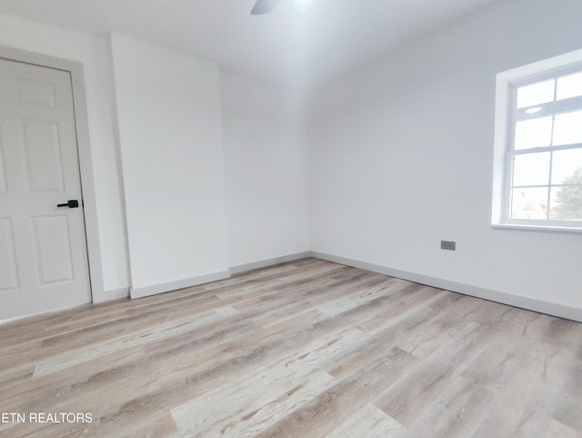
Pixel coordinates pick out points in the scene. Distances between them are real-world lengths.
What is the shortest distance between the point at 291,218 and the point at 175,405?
3.13 m

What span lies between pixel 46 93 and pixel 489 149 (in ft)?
13.7

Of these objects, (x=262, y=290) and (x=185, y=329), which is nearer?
(x=185, y=329)

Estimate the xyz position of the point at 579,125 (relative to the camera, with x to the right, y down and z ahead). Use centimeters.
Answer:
(237, -77, 211)

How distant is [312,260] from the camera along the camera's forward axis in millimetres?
4191

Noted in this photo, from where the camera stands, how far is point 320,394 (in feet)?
4.49

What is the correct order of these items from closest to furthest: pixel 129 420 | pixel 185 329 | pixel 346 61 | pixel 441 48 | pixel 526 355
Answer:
pixel 129 420 < pixel 526 355 < pixel 185 329 < pixel 441 48 < pixel 346 61

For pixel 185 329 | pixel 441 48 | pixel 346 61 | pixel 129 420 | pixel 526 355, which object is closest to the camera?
pixel 129 420

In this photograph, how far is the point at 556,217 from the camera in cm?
224

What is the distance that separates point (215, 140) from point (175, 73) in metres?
0.82

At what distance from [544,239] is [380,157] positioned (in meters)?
1.76

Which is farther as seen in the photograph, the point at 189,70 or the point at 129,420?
the point at 189,70

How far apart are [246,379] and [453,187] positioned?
2596 millimetres

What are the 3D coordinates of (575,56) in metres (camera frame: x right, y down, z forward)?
(2.24, -1.28, 2.03)

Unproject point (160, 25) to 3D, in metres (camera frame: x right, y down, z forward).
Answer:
(-1.24, -1.84, 2.44)

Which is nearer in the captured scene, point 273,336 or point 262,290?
point 273,336

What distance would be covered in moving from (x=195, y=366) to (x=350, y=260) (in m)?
2.62

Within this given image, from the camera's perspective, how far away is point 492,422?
119 centimetres

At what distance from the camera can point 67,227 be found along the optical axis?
255cm

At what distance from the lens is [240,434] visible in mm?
1149

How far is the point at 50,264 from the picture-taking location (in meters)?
2.49

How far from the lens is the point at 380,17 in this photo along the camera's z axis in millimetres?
2426

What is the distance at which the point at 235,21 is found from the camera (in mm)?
2400
